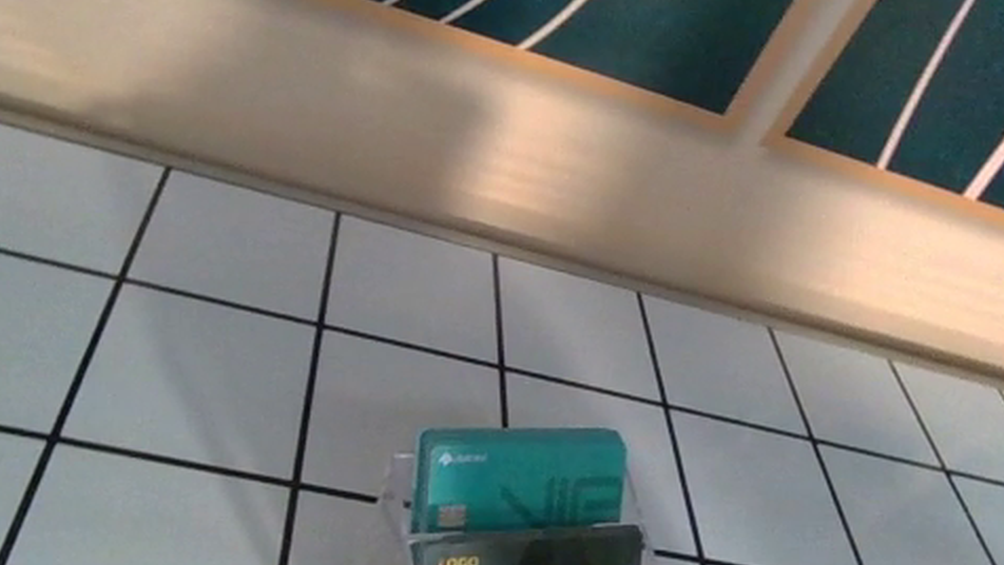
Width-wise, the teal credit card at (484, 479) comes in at 1.5 in.
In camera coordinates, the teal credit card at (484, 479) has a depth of 12.2 in.
